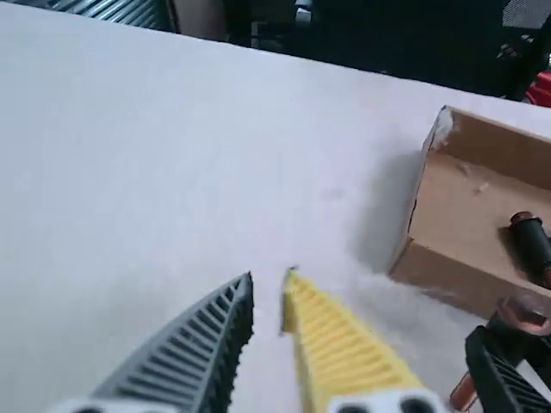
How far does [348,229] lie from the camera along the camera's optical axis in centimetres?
26.8

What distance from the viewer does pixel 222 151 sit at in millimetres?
300

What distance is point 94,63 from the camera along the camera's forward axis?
1.166ft

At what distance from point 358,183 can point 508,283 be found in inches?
4.86

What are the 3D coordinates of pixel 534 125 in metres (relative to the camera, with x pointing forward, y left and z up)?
(0.368, -0.244, 0.078)

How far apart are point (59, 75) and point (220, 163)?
0.568ft

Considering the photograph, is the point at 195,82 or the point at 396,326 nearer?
the point at 396,326

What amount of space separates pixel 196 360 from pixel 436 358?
0.560ft

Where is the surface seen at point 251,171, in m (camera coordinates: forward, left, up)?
(0.290, 0.018, 0.027)

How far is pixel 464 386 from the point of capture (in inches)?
7.10

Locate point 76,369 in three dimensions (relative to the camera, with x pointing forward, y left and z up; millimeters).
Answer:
(183, 94, -76)

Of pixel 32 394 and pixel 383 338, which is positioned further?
pixel 383 338

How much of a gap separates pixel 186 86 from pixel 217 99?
0.033 metres

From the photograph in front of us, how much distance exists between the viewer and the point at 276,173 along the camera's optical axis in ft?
0.955

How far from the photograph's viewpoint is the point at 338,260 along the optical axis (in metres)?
0.250

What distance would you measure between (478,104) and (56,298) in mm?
390

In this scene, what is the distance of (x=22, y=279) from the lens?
0.210 m

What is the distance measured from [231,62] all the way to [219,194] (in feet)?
0.565

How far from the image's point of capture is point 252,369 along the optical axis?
195 mm

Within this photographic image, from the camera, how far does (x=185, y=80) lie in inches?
13.97

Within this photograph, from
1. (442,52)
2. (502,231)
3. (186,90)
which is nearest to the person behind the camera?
(502,231)

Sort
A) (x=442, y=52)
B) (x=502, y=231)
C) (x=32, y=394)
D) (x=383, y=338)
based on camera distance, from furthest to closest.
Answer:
(x=442, y=52)
(x=502, y=231)
(x=383, y=338)
(x=32, y=394)

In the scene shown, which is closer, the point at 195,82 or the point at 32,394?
the point at 32,394
